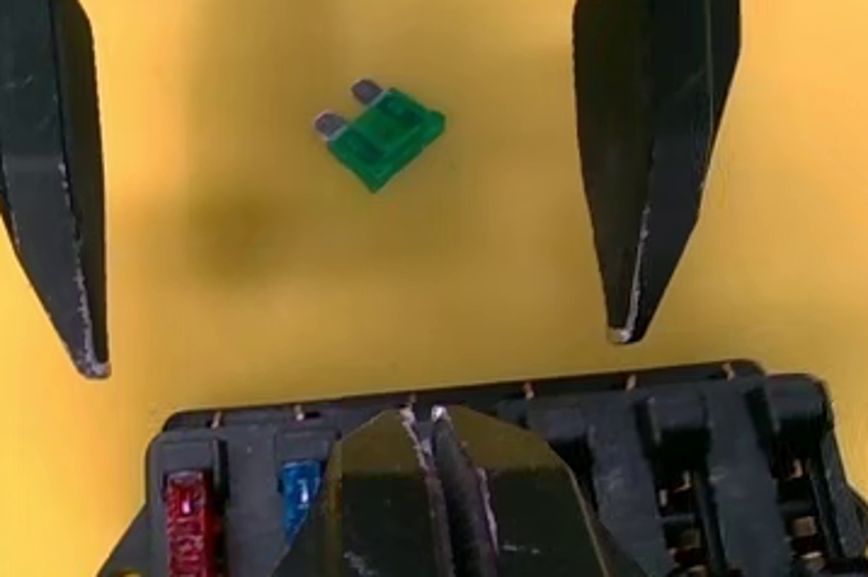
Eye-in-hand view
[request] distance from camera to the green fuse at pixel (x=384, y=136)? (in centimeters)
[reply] about 16.9 cm
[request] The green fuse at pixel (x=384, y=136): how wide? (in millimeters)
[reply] about 18 mm
